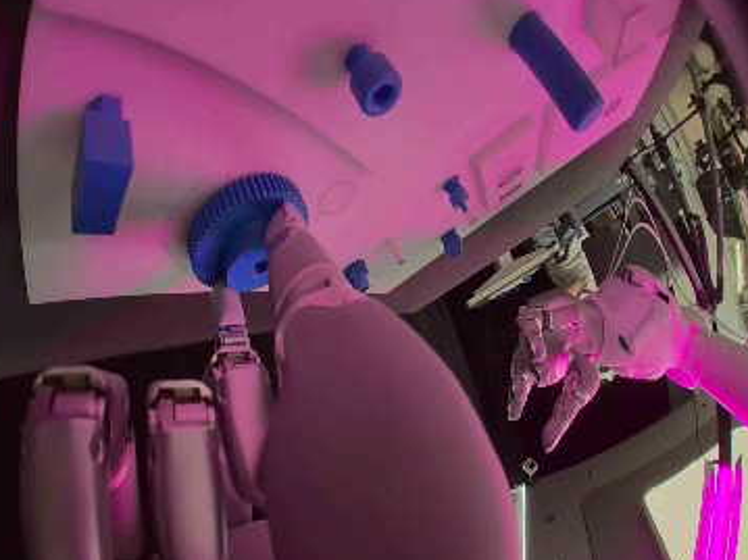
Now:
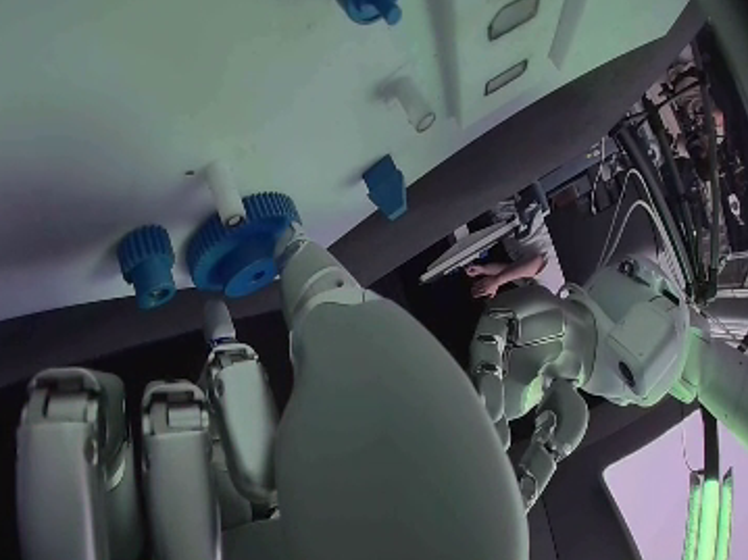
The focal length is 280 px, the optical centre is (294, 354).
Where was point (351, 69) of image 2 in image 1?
[444, 204]
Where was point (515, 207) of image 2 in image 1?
[555, 232]
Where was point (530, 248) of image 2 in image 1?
[570, 273]
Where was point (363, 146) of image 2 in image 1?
[442, 226]
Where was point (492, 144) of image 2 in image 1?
[512, 208]
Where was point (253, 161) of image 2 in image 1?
[403, 235]
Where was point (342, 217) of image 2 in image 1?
[425, 257]
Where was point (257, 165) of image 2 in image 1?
[403, 237]
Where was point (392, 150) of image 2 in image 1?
[455, 225]
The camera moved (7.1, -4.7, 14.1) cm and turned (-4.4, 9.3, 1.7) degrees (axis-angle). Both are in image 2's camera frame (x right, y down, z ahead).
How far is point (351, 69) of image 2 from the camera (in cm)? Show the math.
Match in image 1: (444, 204)
Lens distortion: too large to triangulate
Estimated depth: about 7.1 cm
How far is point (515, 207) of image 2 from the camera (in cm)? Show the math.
Match in image 1: (555, 232)
Lens distortion: too large to triangulate
Estimated depth: about 110.9 cm
